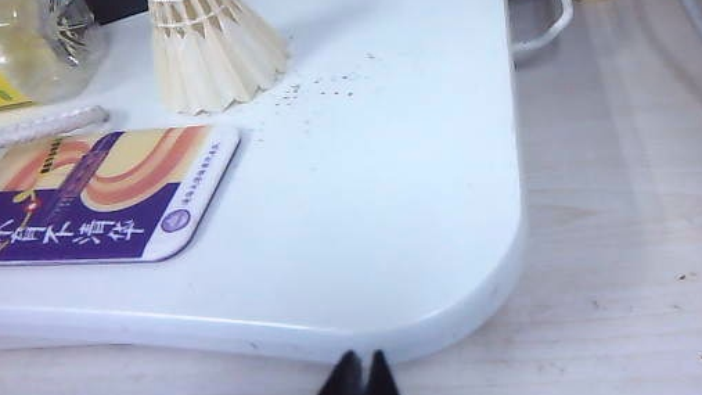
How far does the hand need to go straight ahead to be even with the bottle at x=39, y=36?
20.5 cm
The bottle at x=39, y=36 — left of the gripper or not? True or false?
true
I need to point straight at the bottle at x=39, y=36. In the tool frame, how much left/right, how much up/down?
17.6 cm left / 4.2 cm down
